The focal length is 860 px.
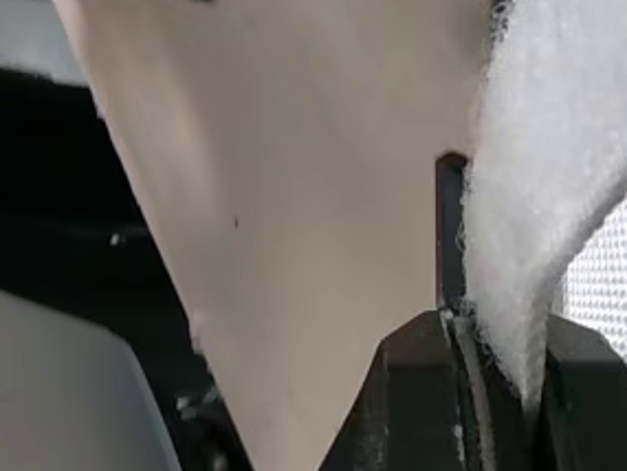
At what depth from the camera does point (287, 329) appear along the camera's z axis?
25.5 cm

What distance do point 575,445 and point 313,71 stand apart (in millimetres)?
200

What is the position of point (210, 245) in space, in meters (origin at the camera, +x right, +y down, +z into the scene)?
(-0.033, 0.004, 0.289)

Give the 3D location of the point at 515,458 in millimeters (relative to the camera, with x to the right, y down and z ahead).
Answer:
(16, 17, 65)

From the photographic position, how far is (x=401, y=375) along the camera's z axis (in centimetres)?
6.9

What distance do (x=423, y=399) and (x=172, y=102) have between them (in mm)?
258

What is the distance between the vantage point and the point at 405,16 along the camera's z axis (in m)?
0.223

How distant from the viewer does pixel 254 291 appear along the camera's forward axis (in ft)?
0.881

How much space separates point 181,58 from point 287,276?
0.098m

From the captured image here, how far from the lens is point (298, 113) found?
0.838 feet

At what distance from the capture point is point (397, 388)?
0.068 metres

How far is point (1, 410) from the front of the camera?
0.904ft

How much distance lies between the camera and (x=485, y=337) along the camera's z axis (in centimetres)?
7.5

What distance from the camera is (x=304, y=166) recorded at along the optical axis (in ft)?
0.825

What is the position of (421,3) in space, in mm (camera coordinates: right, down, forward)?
(28, -59, 219)
